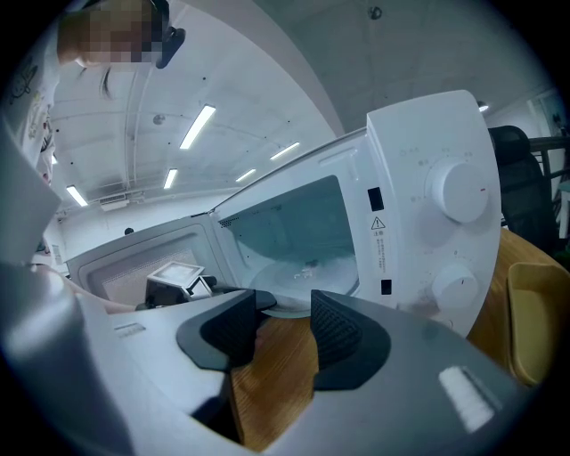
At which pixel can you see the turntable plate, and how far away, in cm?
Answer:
(298, 264), 36.5cm
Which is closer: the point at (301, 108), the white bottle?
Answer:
No white bottle visible
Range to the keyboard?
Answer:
Not in the image
